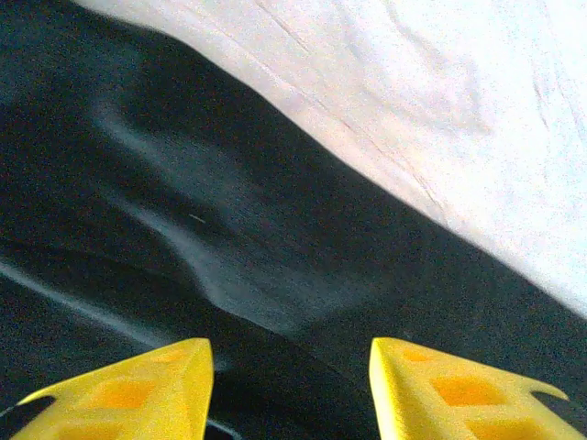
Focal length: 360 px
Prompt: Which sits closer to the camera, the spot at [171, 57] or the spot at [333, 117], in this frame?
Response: The spot at [171, 57]

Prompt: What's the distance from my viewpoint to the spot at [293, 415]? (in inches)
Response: 5.7 inches

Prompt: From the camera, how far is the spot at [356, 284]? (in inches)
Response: 5.7 inches

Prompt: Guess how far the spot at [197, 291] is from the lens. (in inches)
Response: 5.3 inches

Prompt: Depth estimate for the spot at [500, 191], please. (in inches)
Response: 6.3 inches

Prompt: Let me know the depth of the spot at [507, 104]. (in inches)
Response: 5.8 inches

